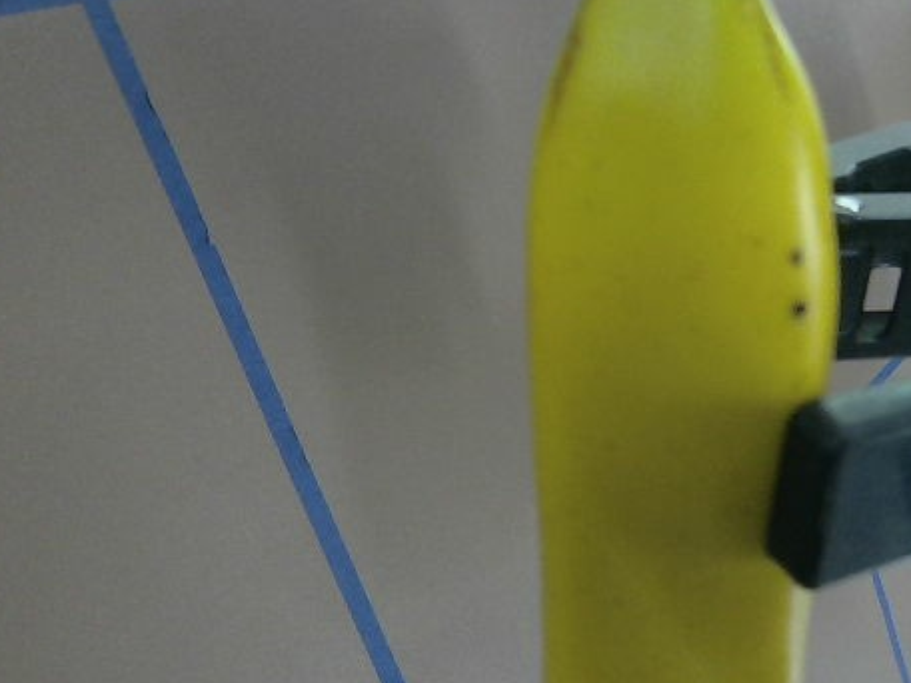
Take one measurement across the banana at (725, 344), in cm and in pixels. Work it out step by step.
True size ≈ 3.8 cm
Opposite edges: (532, 344), (834, 344)
Size in the image = 834 - 532 = 302 px
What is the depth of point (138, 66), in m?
0.36
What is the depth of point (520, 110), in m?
0.50
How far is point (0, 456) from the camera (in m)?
0.31
